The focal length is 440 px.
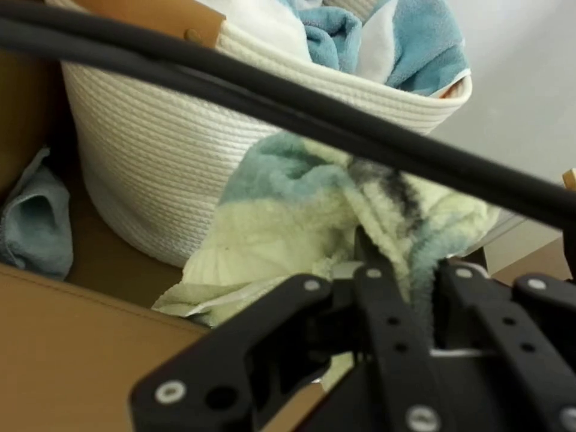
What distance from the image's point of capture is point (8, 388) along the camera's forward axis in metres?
0.242

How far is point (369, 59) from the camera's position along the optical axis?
0.529 meters

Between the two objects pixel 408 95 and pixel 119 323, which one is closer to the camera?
pixel 119 323

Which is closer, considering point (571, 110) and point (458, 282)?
point (458, 282)

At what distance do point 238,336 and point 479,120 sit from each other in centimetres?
143.8

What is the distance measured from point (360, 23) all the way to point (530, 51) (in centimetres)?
88.9

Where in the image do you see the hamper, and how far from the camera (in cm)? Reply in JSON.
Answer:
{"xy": [140, 162], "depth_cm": 44.9}

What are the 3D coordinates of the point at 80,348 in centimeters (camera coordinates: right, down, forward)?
(-12.2, 7.8, 26.9)

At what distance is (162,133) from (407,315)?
35.4 centimetres

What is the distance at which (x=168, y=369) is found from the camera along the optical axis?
0.300 ft

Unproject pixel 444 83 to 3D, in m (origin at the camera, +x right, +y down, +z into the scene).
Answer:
(0.187, -0.159, 0.515)

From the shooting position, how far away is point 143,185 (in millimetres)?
472

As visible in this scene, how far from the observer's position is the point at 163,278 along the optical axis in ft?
1.892

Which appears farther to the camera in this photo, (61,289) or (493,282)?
(61,289)

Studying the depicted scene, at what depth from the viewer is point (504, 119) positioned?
1338 mm

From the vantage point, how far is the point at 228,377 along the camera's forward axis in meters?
0.089

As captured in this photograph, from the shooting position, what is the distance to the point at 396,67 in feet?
1.823

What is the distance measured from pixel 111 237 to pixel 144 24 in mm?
325
